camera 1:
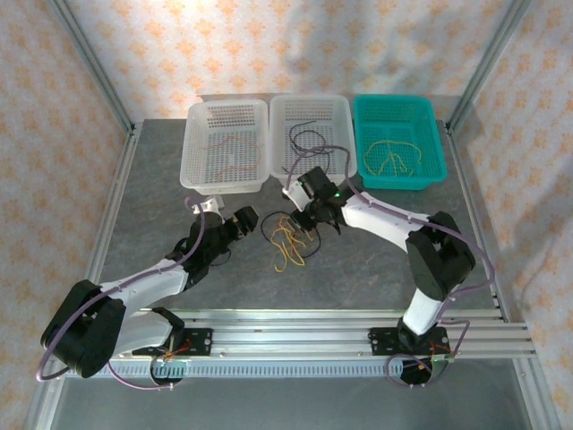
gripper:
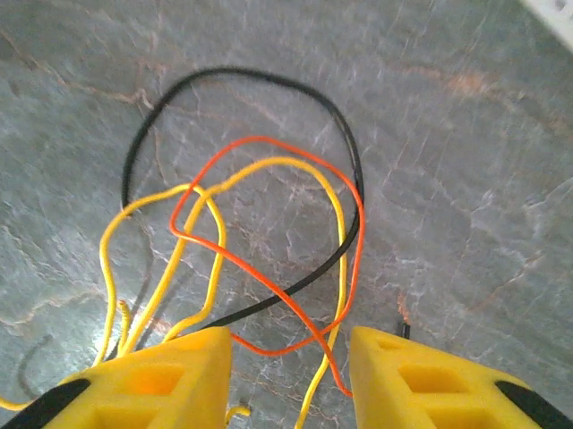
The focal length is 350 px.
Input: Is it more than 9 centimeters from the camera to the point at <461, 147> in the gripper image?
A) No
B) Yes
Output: B
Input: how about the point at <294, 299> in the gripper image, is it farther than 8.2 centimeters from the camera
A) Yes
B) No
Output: A
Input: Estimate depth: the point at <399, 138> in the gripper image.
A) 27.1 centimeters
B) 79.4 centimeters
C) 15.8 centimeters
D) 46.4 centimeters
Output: C
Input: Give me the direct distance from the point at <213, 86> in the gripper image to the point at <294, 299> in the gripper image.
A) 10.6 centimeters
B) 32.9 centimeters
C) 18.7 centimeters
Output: A
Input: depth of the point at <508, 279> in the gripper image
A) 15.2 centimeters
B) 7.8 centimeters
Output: A
